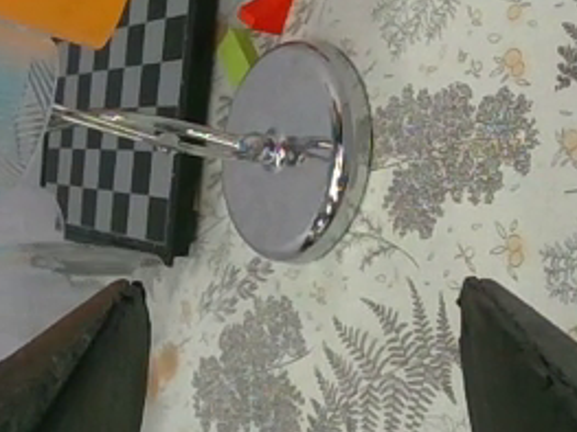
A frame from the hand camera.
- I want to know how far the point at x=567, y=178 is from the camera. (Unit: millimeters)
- Close to 455 mm.
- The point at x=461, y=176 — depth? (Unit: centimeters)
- 51.3 cm or so.
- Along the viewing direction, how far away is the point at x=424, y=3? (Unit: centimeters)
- Maybe 54.5 cm.
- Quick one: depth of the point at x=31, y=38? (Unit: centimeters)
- Estimated at 40.6 cm.
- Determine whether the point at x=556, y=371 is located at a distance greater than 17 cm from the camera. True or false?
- false
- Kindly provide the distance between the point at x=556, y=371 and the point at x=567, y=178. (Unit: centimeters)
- Around 36.9 cm.
